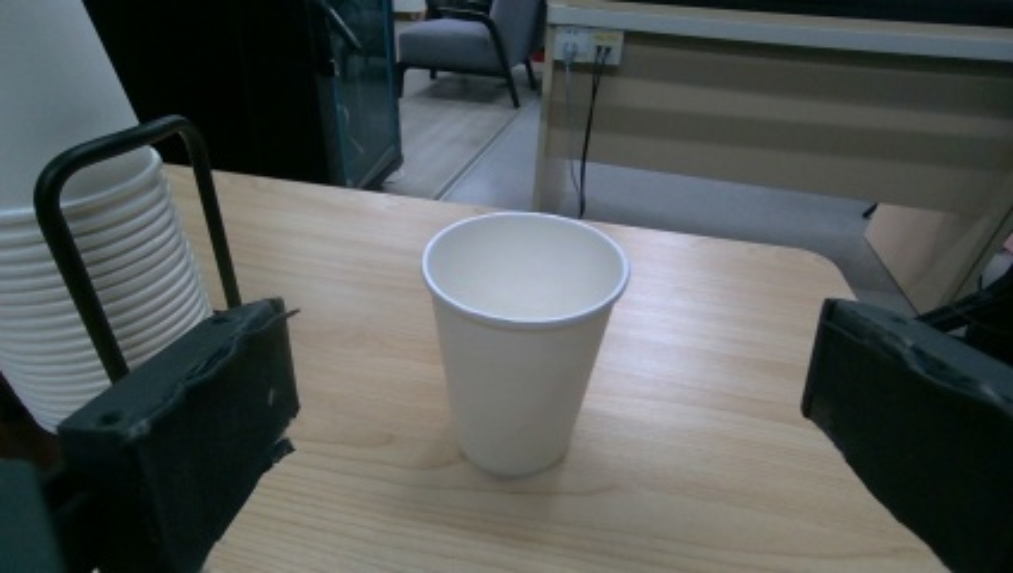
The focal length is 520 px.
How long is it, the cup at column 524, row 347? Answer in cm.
10.3
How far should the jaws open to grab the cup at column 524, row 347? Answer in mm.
59
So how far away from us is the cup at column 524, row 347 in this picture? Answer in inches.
6.5
